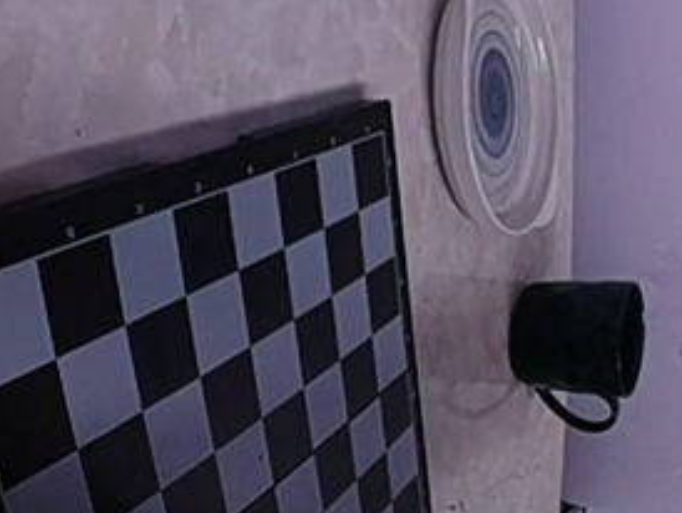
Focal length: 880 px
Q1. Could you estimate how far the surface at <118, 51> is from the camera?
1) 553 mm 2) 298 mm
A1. 2) 298 mm

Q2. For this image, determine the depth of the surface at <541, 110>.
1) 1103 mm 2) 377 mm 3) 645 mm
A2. 3) 645 mm

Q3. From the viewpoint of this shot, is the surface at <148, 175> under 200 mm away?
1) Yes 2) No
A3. 2) No

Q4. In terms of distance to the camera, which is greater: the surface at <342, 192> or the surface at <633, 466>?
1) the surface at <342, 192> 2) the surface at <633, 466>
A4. 2) the surface at <633, 466>

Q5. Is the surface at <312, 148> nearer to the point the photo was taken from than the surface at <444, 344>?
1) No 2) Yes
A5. 2) Yes

